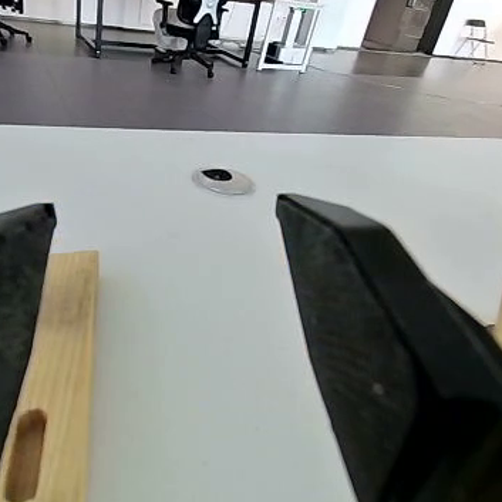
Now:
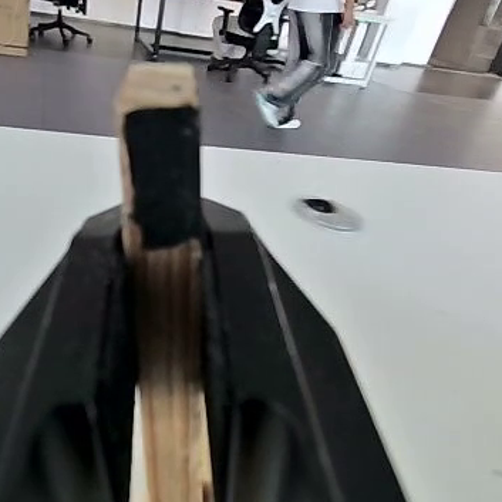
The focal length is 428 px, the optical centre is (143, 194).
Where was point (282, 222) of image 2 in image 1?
[175, 191]
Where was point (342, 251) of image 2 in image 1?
[232, 214]
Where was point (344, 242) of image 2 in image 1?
[236, 207]
